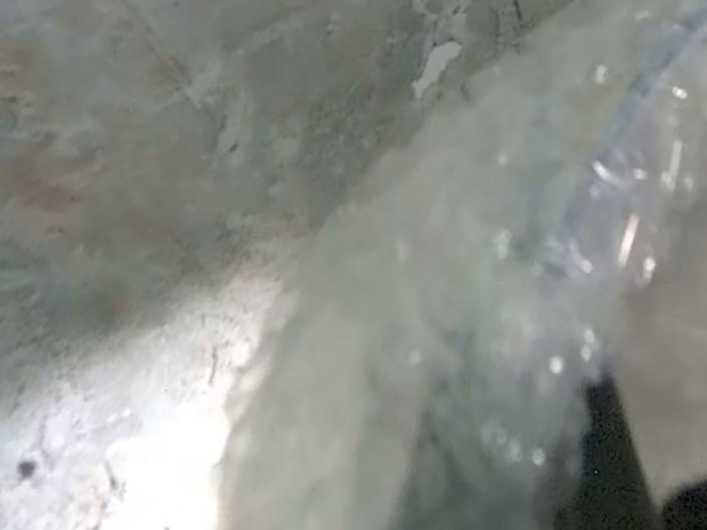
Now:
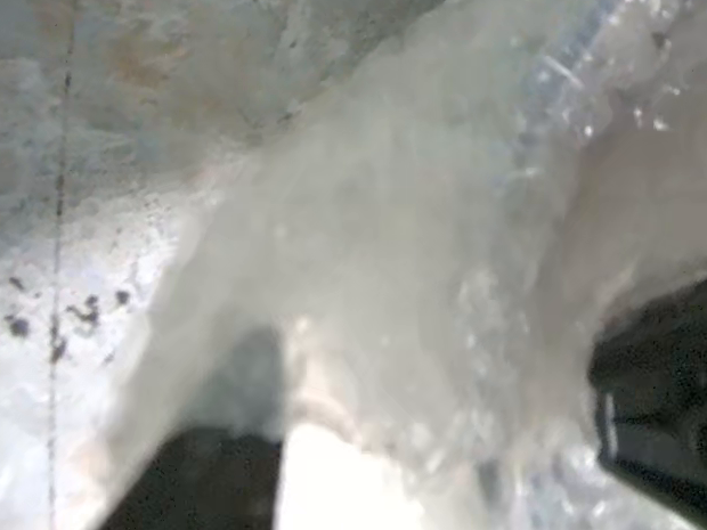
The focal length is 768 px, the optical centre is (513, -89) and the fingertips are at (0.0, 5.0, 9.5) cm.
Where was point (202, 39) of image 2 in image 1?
[121, 149]
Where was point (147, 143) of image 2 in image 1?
[55, 279]
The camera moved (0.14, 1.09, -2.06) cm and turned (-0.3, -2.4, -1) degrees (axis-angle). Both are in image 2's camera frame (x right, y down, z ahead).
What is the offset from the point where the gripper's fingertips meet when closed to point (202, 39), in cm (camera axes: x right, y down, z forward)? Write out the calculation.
In image 1: (121, 149)
Lens distortion: small
Corrected for the turn = (121, 149) rotated by (0.3, 2.4, 1) degrees = (157, 133)
Disparity in y = 133 − 39 = 94 px
Pixels from centre = 133 − (-89) = 222 px
Depth = (focal length × move down − pixels from centre × move ahead) ÷ disparity = (768 × 1.09 − 222 × (-2.06)) ÷ 94 = (837.12 − (-457.32)) ÷ 94 = 1294.44 ÷ 94 = 13.8 cm
Right of the camera ≈ -5.6 cm
Down from the camera ≈ 2.1 cm
From the fingertips = (right, down, depth) − fingertips = (-5.6, 2.1, 13.8) − (0.0, 5.0, 9.5) = (-5.6, -2.9, 4.3) cm
Between the fingers? no
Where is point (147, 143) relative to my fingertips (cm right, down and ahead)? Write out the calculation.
In image 1: (55, 279)
Lens distortion: small
Corrected for the turn = (55, 279) rotated by (0.3, 2.4, 1) degrees = (93, 258)
Disparity in y = 258 − 143 = 115 px
Pixels from centre = 258 − (-89) = 347 px
Depth = (focal length × move down − pixels from centre × move ahead) ÷ disparity = (768 × 1.09 − 347 × (-2.06)) ÷ 115 = (837.12 − (-714.82)) ÷ 115 = 1551.94 ÷ 115 = 13.5 cm
Right of the camera ≈ -6.4 cm
Down from the camera ≈ 3.8 cm
From the fingertips = (right, down, depth) − fingertips = (-6.4, 3.8, 13.5) − (0.0, 5.0, 9.5) = (-6.4, -1.2, 4.0) cm
Between the fingers? no
